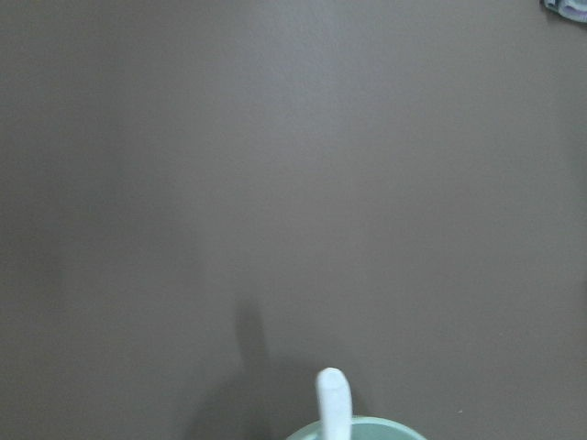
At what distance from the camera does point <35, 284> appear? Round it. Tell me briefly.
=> The distance between the lens and point <35, 284> is 24cm.
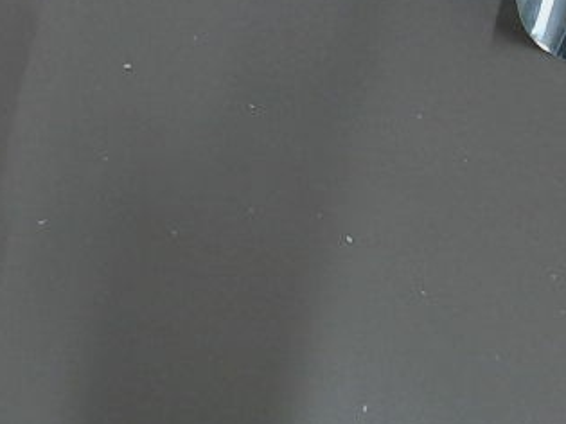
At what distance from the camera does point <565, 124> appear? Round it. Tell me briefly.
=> The distance between the lens and point <565, 124> is 34cm.
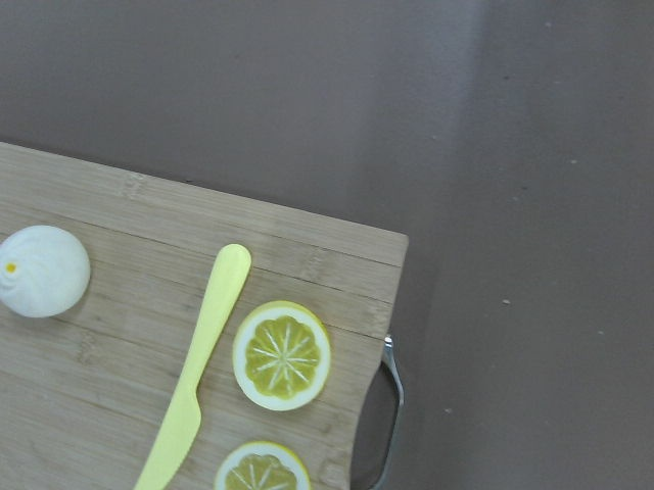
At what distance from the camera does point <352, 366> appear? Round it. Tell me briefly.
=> The distance between the lens and point <352, 366> is 28cm.
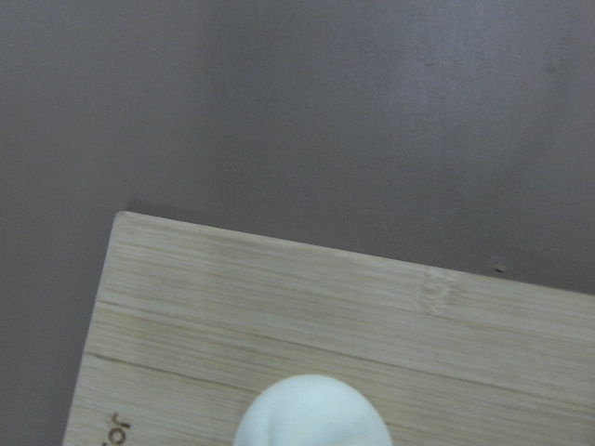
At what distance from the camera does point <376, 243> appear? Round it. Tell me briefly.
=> The distance between the lens and point <376, 243> is 20cm.
